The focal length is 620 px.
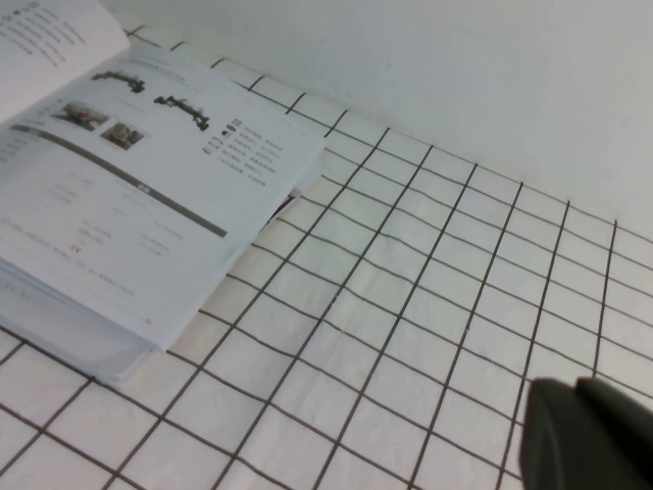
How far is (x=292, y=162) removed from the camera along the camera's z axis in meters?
0.519

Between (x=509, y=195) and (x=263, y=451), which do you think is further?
(x=509, y=195)

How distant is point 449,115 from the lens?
0.586 m

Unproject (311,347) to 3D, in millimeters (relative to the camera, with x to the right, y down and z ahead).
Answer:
(-9, 59, 410)

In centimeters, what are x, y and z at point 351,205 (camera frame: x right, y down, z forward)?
(2.3, -4.5, 52.3)

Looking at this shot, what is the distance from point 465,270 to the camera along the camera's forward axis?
501 mm

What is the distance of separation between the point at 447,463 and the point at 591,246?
0.929 feet

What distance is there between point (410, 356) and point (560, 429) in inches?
13.13

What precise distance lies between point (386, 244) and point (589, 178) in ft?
0.716

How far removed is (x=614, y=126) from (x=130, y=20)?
480 millimetres

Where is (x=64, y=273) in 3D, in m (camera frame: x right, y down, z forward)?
(-0.158, 0.009, 0.379)

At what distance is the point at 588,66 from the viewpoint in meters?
0.509

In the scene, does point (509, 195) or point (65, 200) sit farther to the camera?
point (509, 195)

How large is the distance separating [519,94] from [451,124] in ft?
0.226

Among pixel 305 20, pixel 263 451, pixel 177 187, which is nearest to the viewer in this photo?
pixel 263 451

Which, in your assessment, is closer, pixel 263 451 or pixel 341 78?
pixel 263 451

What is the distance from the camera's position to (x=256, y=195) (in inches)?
18.92

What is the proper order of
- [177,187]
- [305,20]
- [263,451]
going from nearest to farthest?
[263,451] → [177,187] → [305,20]

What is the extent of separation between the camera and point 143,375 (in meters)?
0.369

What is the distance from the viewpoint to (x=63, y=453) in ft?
1.078

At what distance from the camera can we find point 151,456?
0.337 metres

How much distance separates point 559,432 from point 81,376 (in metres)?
0.322

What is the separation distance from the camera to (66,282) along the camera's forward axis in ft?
1.232
